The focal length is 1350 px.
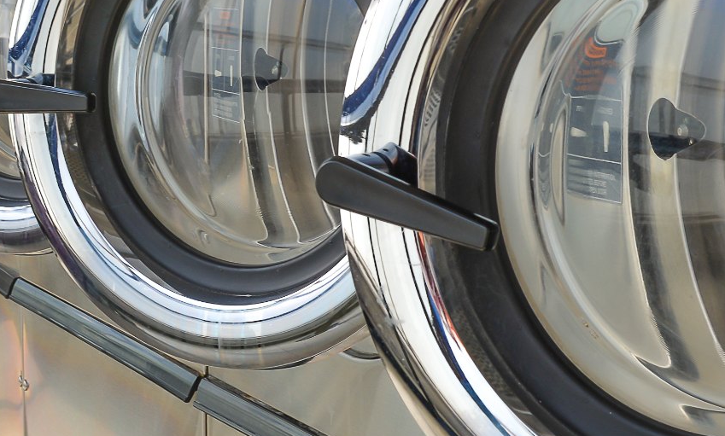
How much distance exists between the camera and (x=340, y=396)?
1.44m

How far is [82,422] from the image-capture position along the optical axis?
201cm

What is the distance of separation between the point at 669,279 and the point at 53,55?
0.74m

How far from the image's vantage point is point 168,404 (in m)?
1.80

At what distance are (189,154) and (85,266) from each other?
171 millimetres

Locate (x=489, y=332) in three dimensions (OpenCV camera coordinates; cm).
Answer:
(9, 8, 96)

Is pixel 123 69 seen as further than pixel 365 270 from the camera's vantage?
Yes

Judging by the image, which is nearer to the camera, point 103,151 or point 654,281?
point 654,281

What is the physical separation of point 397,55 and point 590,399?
10.9 inches

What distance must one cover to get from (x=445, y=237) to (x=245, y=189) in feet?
1.88

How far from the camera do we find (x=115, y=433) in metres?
1.92

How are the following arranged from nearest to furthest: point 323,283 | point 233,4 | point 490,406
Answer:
1. point 490,406
2. point 323,283
3. point 233,4

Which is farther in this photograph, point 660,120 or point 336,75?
point 336,75

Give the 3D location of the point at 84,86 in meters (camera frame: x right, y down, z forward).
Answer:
(-0.30, -0.14, 1.44)

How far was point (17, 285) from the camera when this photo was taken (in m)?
2.11

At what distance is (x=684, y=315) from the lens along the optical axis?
3.15 ft

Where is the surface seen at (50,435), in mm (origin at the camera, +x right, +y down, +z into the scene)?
(-481, 335, 2102)

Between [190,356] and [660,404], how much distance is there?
547mm

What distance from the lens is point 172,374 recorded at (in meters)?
1.73

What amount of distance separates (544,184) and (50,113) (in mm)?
632

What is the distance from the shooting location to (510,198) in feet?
3.29

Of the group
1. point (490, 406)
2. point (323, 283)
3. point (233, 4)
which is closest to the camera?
point (490, 406)

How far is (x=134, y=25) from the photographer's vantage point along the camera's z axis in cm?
146
